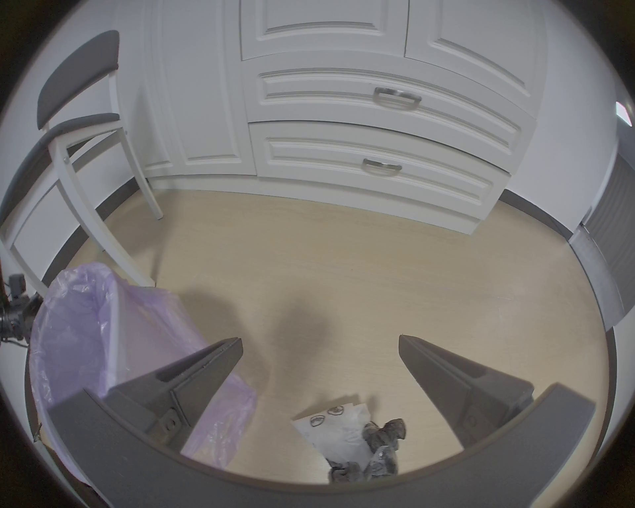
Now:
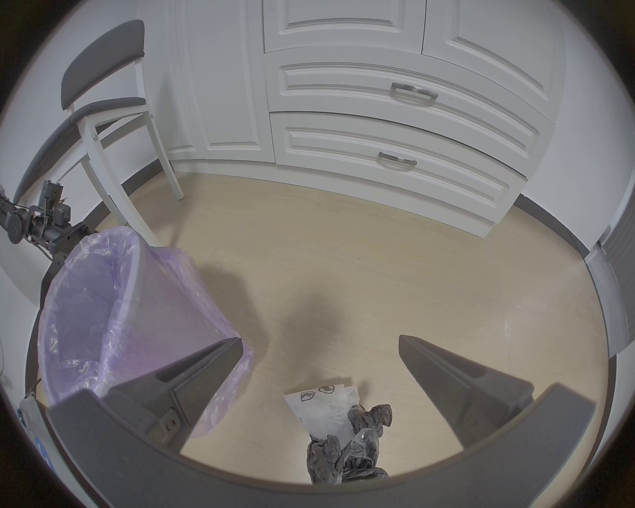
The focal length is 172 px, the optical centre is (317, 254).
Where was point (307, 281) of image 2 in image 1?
[301, 299]
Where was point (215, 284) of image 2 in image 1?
[204, 310]
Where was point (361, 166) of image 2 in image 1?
[346, 174]
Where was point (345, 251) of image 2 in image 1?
[337, 264]
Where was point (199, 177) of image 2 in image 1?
[178, 194]
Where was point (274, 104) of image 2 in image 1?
[252, 114]
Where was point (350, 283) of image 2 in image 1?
[346, 297]
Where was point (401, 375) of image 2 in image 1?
[407, 384]
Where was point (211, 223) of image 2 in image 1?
[194, 243]
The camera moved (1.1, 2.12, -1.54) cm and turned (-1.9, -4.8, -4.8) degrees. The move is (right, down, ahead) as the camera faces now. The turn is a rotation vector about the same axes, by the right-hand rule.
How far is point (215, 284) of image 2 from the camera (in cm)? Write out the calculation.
In image 1: (204, 310)
Lens distortion: too large to triangulate
Estimated depth ≈ 35.8 cm
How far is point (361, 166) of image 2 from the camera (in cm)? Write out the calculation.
In image 1: (346, 174)
Lens distortion: too large to triangulate
Estimated depth ≈ 47.0 cm
